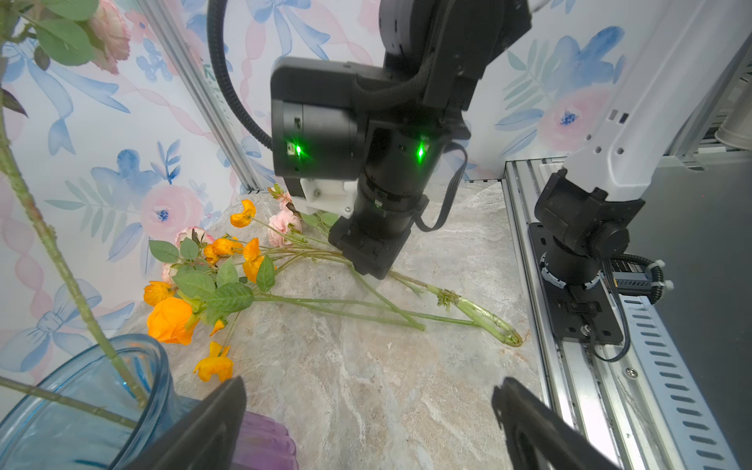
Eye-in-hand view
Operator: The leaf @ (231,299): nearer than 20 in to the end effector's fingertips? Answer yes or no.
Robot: Yes
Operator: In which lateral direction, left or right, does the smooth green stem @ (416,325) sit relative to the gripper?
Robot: right
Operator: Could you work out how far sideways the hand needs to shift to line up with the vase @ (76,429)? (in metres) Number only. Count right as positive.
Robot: -0.189
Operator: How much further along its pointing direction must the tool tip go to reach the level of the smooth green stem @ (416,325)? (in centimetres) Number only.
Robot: 22.7
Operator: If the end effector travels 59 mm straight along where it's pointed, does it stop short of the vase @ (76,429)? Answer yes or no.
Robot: No
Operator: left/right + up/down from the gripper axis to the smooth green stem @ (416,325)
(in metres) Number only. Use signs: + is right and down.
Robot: 0.071, 0.186
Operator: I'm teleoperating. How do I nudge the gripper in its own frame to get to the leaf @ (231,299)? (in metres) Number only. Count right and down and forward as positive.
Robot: -0.232, 0.198, 0.302
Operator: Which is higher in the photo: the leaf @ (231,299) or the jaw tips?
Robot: The leaf @ (231,299)
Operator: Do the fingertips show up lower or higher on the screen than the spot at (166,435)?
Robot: Higher
